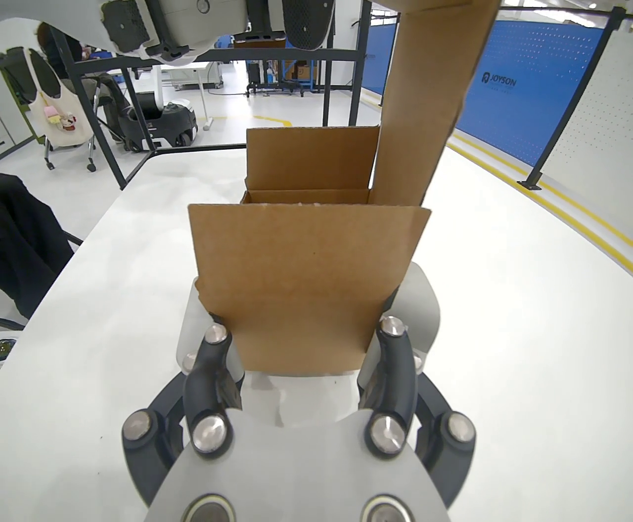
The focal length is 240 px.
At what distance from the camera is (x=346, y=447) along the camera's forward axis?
55 millimetres

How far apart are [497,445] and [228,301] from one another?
166 millimetres

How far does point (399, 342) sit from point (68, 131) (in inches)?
117.21

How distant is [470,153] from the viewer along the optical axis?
2234 millimetres

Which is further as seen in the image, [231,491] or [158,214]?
[158,214]

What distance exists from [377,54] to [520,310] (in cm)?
469.1

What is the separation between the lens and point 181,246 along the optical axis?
0.249m

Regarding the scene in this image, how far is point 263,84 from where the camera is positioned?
3965mm

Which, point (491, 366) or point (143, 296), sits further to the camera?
point (143, 296)

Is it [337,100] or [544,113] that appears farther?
[337,100]

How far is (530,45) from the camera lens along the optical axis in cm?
152.0

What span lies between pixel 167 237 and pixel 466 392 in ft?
0.966

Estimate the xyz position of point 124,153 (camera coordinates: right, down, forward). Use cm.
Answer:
(-160.7, -98.5, 207.7)

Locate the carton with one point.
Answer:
(302,257)

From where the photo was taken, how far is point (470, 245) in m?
0.256

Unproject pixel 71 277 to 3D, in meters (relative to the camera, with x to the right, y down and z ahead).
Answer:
(-0.216, 0.011, 0.218)

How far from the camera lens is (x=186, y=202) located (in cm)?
31.3

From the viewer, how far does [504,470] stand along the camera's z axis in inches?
4.72
